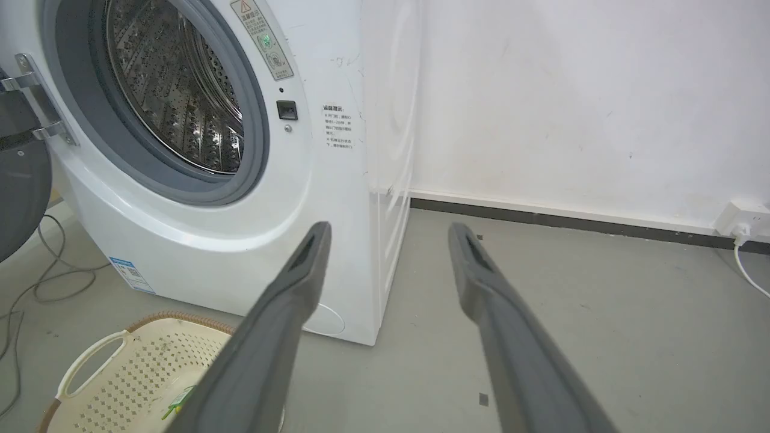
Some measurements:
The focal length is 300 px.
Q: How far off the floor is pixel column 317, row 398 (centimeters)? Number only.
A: 0.0
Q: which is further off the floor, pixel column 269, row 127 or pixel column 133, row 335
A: pixel column 269, row 127
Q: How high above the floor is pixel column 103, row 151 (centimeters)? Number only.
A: 40.0
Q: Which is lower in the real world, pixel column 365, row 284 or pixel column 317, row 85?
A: pixel column 365, row 284
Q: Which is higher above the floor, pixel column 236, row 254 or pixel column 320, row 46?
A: pixel column 320, row 46
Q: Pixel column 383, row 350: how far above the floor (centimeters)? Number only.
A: 0.0
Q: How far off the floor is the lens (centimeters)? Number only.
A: 59.7
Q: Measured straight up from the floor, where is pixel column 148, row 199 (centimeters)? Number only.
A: 31.2
